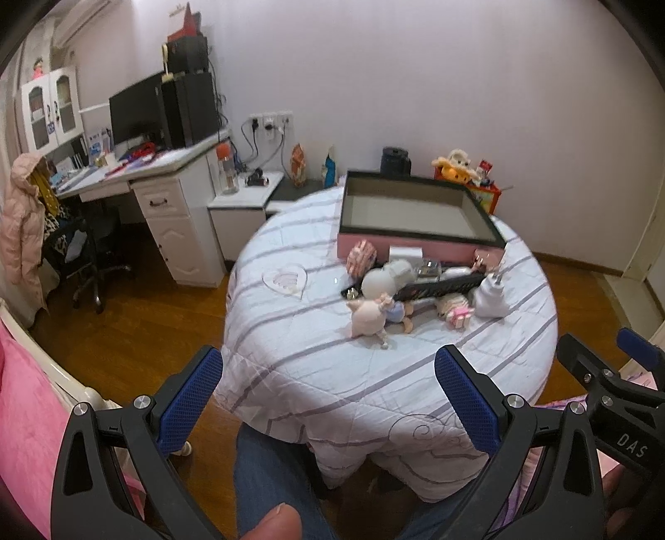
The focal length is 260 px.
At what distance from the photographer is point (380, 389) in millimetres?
230

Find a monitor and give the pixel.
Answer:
[137, 112]

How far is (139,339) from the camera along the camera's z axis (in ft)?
3.449

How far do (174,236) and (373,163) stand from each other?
1089mm

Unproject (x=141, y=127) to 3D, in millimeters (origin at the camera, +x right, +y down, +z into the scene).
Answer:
(-1092, -865, 1035)

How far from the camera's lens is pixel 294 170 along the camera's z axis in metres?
1.248

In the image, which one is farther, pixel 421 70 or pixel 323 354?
pixel 421 70

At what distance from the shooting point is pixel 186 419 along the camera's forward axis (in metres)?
0.071

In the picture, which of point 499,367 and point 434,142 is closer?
point 499,367

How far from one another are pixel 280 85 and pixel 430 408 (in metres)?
1.401

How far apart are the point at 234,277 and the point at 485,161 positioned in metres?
1.371

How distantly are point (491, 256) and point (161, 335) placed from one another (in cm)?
137.0

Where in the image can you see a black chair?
(83, 258)

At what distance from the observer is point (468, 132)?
1051 millimetres

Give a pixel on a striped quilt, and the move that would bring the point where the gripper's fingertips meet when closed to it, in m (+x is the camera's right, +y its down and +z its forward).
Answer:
[316, 374], offset (-0.010, 0.068, 0.116)

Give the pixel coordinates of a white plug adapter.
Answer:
(493, 295)

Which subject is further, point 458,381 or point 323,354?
point 323,354

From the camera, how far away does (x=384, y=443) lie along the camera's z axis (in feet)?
0.726

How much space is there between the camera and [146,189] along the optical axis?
89.1 cm

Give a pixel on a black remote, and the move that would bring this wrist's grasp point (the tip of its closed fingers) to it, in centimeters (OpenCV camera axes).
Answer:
(441, 287), offset (14.6, -1.7, 17.0)

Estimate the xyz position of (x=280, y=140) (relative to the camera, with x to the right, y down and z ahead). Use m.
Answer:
(-0.246, -0.717, 1.229)

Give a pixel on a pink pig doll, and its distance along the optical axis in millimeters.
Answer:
[368,318], 274 millimeters

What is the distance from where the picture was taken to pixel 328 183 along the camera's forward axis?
4.025 feet
